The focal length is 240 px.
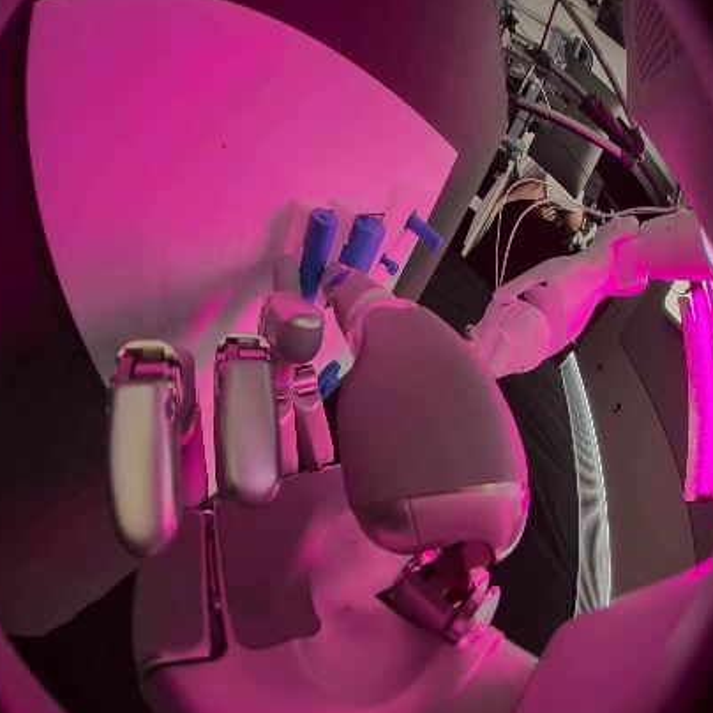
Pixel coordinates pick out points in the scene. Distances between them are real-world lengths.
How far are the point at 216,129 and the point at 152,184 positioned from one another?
2.8 cm

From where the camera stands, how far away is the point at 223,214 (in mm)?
84

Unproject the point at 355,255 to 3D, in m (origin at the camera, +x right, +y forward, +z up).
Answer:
(0.000, 0.150, 0.053)

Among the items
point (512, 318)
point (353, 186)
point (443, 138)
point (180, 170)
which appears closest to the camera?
point (180, 170)

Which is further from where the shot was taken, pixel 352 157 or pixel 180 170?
pixel 352 157

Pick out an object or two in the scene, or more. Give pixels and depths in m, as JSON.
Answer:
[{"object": "board", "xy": [182, 157], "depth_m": 0.056}]

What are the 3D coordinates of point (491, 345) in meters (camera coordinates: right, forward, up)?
(0.194, 0.312, 0.010)

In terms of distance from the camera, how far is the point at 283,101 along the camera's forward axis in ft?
0.235

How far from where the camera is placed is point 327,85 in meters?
0.081

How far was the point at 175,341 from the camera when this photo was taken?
9.9 centimetres

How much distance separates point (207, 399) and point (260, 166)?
13.1 cm

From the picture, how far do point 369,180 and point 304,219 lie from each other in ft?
0.228

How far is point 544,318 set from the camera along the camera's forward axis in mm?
288

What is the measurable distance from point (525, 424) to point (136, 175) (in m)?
2.049

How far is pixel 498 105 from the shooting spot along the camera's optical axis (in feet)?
0.967

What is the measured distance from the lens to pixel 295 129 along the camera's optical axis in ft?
0.280

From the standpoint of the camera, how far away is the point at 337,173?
0.411 ft
